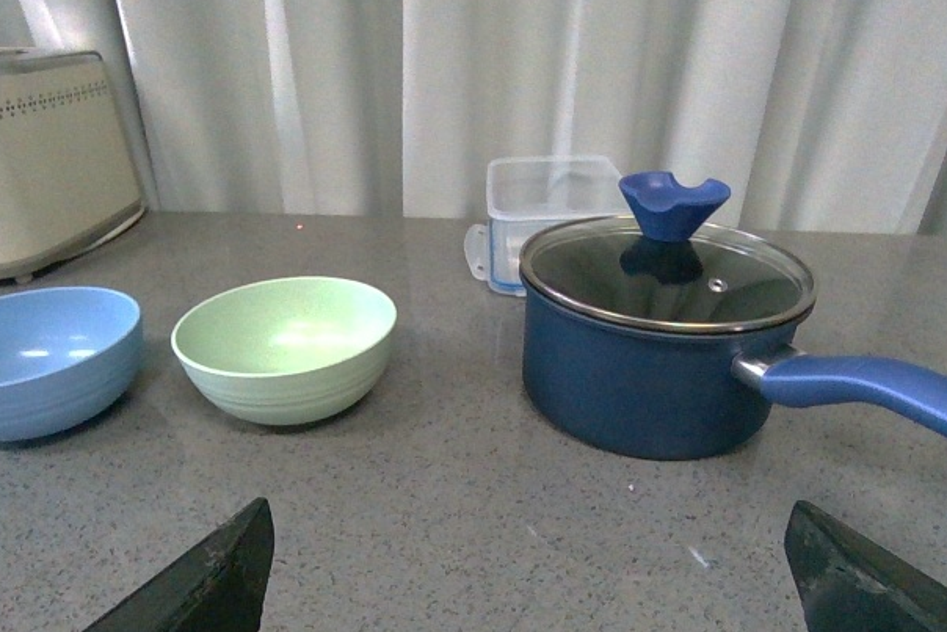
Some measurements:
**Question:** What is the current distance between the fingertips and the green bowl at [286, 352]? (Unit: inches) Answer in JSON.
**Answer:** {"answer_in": 13.9}

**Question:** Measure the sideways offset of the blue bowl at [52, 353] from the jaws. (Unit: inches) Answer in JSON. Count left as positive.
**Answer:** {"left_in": 11.6}

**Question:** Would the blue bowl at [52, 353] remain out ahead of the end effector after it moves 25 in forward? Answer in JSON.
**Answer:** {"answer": false}

